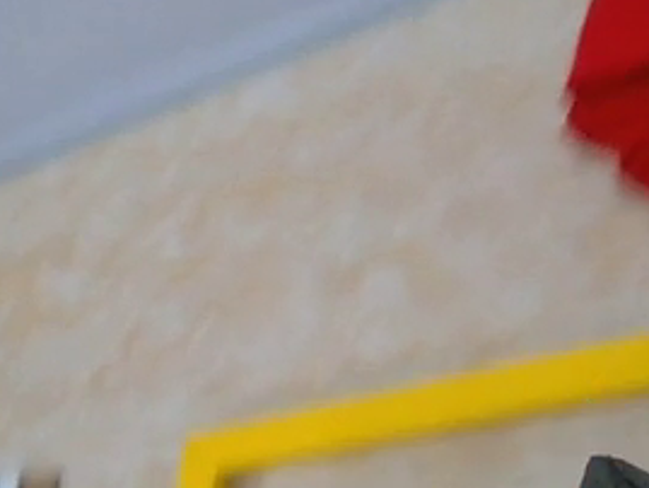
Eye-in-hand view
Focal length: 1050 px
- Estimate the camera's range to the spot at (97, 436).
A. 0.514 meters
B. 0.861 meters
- A.
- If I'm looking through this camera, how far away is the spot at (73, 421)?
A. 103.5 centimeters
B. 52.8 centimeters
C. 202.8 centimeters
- B.
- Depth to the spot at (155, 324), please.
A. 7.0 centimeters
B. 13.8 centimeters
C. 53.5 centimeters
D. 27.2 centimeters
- C.
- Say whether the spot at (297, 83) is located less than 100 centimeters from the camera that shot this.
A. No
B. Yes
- B.
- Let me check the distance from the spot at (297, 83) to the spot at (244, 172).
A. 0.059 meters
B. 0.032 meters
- A.
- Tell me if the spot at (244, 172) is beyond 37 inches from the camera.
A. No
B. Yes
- A.
